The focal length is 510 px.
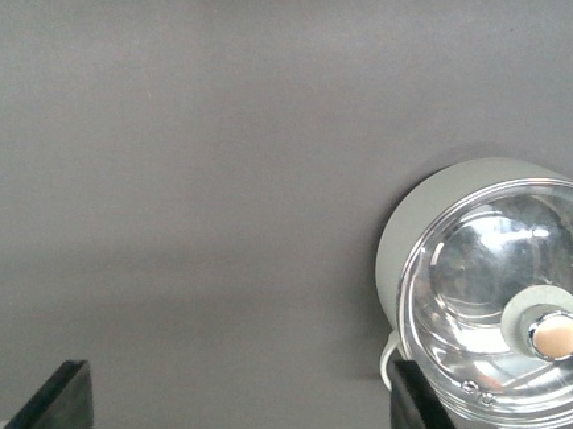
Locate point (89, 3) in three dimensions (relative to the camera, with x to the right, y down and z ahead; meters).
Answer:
(-0.219, -0.235, 0.549)

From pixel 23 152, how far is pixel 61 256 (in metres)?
0.134

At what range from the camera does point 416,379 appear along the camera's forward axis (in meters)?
0.137

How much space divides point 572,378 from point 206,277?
0.404 m

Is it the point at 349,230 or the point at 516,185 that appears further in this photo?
the point at 349,230

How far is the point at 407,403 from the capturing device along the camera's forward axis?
0.131 meters

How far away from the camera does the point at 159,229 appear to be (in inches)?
23.95

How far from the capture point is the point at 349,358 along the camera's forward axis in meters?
0.646

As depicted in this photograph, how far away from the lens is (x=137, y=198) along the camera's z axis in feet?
1.969

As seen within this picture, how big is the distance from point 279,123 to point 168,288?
24.3cm

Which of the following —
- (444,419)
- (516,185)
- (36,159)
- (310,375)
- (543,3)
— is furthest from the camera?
(310,375)

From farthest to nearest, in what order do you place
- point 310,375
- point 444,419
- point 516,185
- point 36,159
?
point 310,375, point 36,159, point 516,185, point 444,419

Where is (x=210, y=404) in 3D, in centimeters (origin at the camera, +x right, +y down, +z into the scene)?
(-9.9, 24.6, 66.3)

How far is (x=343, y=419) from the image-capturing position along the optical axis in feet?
2.183

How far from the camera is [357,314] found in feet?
2.073

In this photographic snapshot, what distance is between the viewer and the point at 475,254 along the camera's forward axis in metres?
0.562

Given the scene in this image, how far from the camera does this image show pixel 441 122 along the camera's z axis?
577 mm

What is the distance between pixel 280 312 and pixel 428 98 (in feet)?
1.001

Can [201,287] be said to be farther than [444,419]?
Yes

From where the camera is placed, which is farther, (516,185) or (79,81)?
(79,81)

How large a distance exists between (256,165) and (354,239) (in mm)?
145

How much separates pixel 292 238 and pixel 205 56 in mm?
232

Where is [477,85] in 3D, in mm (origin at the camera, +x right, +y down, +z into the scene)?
(210, -143, 567)
